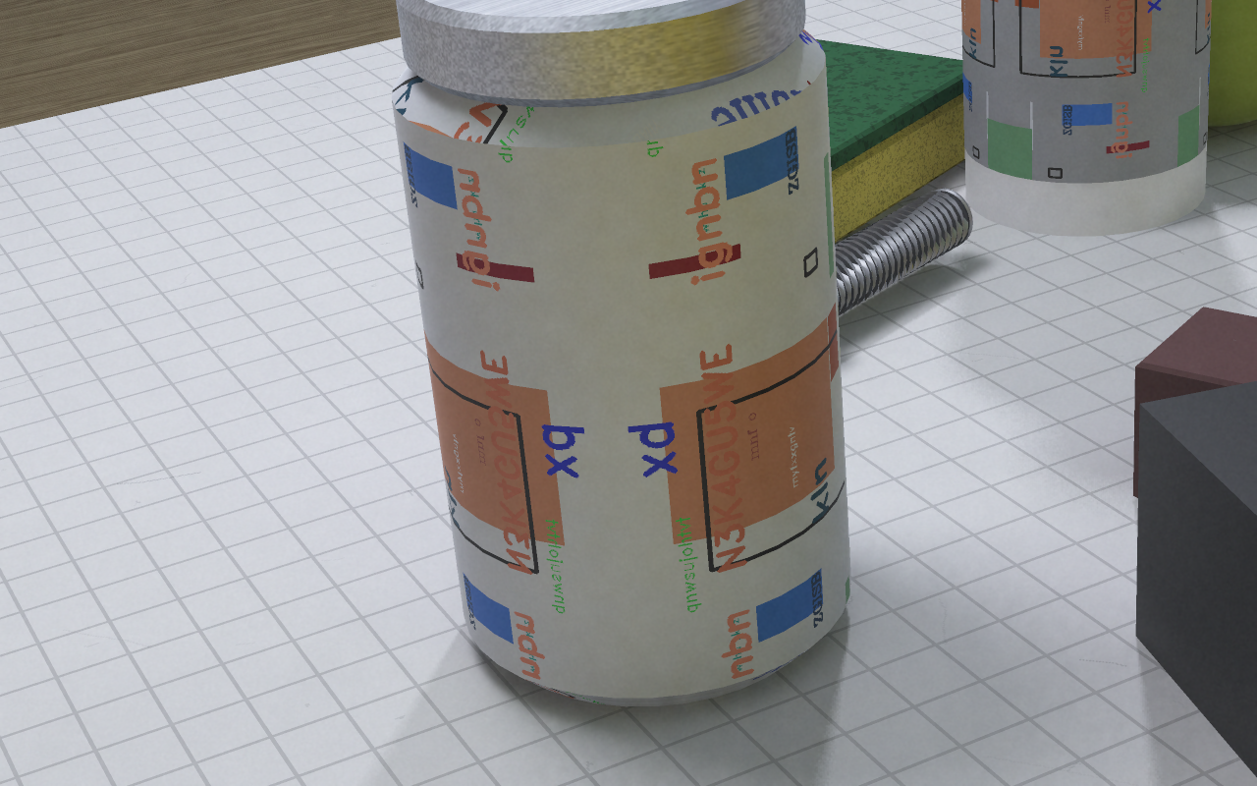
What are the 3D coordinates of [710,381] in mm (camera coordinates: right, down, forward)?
(14, -2, 375)

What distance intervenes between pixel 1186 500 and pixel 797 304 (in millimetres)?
75

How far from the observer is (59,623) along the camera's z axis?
454 mm

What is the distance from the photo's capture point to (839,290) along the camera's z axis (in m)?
0.535

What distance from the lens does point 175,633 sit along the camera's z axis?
17.57 inches

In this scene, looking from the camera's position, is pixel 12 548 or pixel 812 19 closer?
pixel 12 548

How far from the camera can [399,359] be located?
55.4 centimetres

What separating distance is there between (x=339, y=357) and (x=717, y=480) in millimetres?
197

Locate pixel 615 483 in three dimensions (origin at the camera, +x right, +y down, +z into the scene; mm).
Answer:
(-2, 16, 381)

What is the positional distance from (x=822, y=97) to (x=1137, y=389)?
0.110 m

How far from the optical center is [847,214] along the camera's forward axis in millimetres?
595

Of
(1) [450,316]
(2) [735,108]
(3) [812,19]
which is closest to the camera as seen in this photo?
(2) [735,108]

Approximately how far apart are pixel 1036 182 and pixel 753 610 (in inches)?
8.87

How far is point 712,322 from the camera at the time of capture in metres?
0.371

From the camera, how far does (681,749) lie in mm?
396

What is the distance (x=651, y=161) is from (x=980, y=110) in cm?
25.4

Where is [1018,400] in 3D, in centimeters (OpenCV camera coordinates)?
(8.9, 0.2, 50.5)

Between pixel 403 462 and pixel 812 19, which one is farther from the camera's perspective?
pixel 812 19

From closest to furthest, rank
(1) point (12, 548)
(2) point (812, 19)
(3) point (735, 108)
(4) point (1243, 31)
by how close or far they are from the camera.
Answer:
(3) point (735, 108), (1) point (12, 548), (4) point (1243, 31), (2) point (812, 19)

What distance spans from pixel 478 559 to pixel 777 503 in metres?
0.057

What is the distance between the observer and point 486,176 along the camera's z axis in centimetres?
36.2

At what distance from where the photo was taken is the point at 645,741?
1.309 feet

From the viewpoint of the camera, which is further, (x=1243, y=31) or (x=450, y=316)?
(x=1243, y=31)
